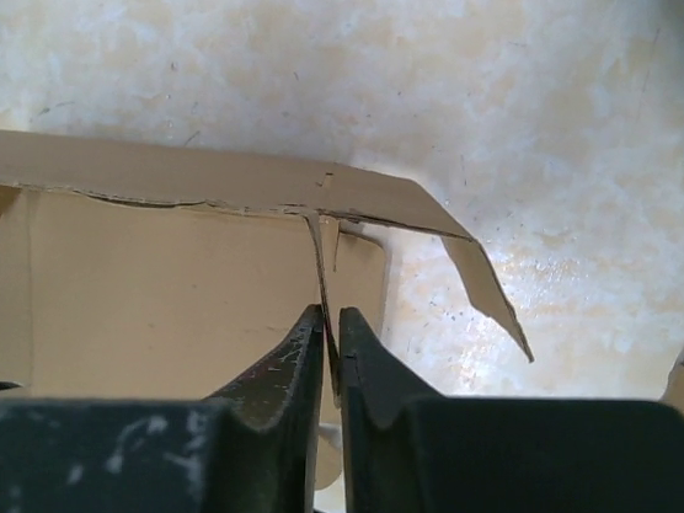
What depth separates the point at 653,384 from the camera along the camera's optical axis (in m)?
0.38

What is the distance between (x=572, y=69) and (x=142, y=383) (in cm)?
42.6

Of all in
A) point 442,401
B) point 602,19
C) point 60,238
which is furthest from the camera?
point 60,238

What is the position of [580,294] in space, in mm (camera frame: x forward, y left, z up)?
(380, -188, -30)

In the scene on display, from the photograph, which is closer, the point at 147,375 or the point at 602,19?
the point at 602,19

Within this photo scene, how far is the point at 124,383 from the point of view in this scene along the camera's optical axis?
413 millimetres

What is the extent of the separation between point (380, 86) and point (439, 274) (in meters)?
0.16

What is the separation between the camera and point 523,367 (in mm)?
397

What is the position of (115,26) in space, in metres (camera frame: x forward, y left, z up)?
(0.398, 0.192, 0.194)

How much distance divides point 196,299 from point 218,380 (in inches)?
2.82

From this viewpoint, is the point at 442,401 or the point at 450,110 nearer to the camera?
the point at 442,401

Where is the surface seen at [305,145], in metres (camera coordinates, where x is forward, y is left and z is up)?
(0.391, 0.030, 0.090)

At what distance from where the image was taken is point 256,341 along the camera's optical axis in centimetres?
40.3

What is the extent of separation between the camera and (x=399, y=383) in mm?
84

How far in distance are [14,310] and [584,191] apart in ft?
1.58

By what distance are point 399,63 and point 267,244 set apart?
17.6 cm

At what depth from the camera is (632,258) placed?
1.212 ft

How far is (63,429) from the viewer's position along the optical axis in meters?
0.03

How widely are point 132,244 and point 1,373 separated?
0.543ft

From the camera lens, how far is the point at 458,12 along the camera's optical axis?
14.07 inches

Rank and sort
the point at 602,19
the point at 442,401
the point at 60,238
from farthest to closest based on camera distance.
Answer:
1. the point at 60,238
2. the point at 602,19
3. the point at 442,401

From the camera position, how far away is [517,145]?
36.8 centimetres

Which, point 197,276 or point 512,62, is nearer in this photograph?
point 512,62
